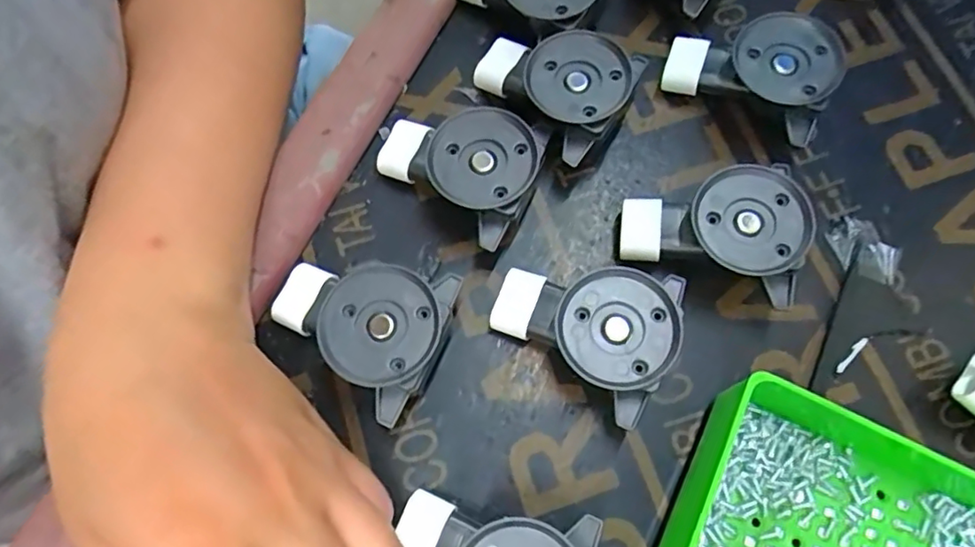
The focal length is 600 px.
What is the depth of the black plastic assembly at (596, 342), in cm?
22.1
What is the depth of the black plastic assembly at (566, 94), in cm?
25.2
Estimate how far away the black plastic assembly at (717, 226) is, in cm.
23.1
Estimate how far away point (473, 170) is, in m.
0.225
